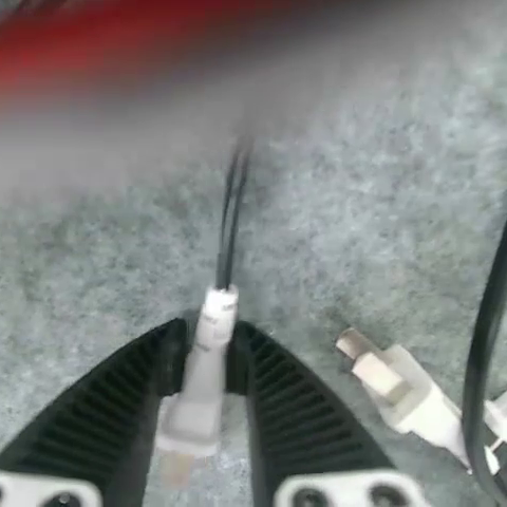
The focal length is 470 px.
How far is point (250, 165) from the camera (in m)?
0.109
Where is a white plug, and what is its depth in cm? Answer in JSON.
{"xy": [410, 401], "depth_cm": 11.8}
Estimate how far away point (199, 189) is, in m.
0.111
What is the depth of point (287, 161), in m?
0.109
